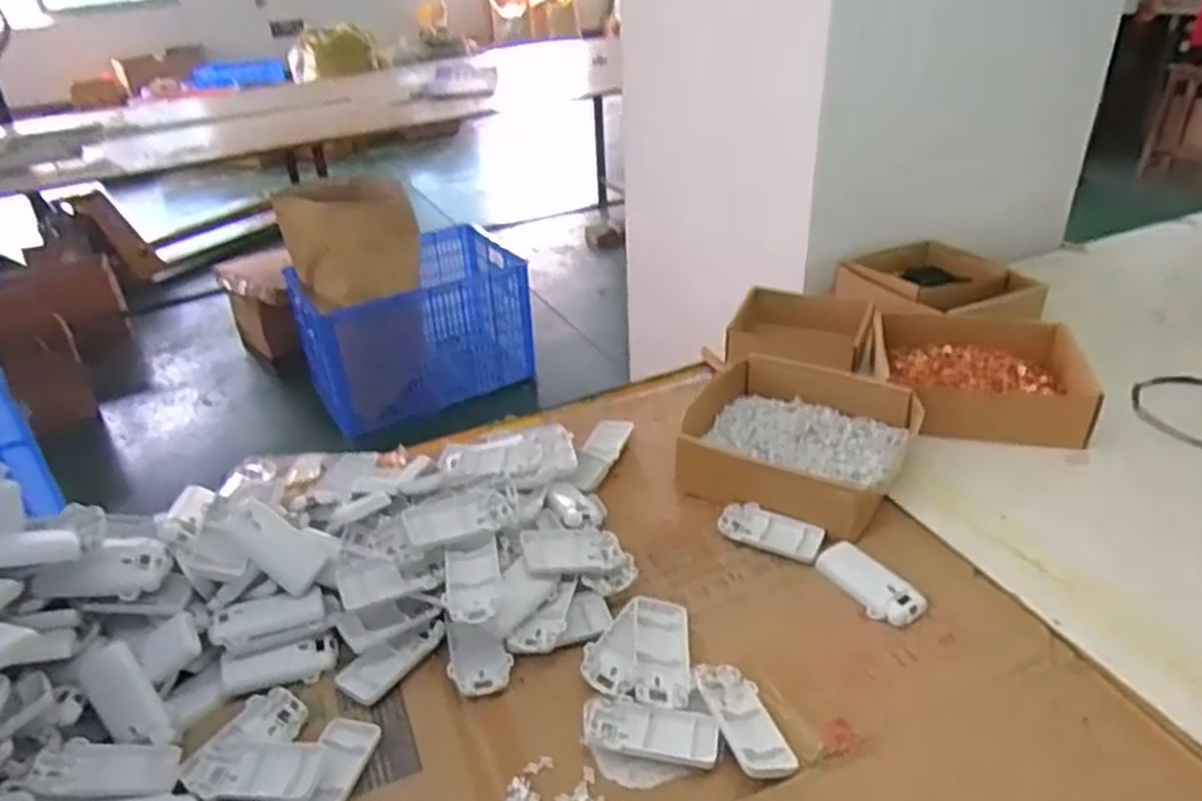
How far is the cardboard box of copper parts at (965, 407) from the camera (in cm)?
92.1
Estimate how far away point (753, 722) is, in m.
0.589
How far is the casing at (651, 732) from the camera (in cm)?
59.8
